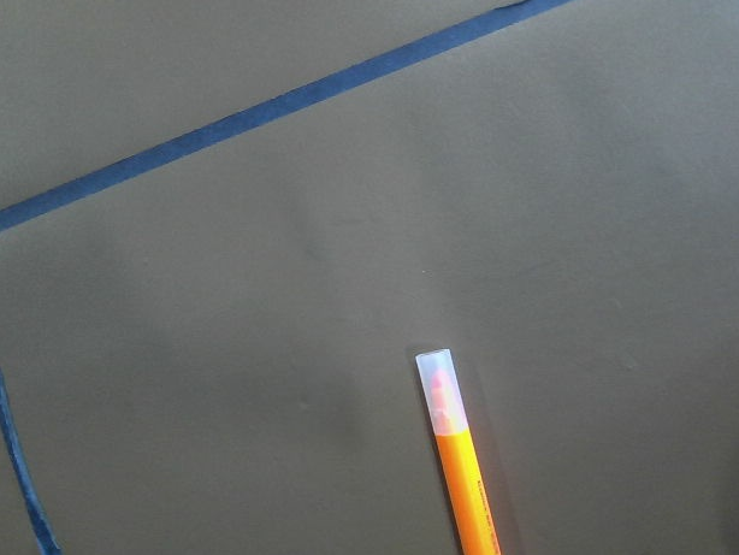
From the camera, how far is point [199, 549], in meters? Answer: About 0.264 m
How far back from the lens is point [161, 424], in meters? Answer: About 0.268 m
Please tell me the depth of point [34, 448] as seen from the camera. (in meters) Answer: About 0.272 m
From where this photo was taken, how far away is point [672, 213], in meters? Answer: About 0.254 m
